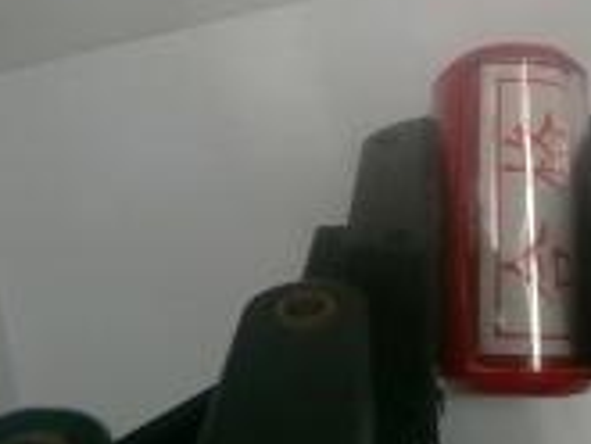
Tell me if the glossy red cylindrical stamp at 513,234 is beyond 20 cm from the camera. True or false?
False
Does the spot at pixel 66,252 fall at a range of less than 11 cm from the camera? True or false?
False
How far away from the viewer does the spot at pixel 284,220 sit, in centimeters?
Its depth is about 13.8 cm.
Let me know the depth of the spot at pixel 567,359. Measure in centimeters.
It's 8.4 cm away.
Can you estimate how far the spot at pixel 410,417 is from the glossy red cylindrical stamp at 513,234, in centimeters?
Roughly 2.4 cm.
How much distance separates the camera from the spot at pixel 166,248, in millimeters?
It's roughly 140 mm from the lens.
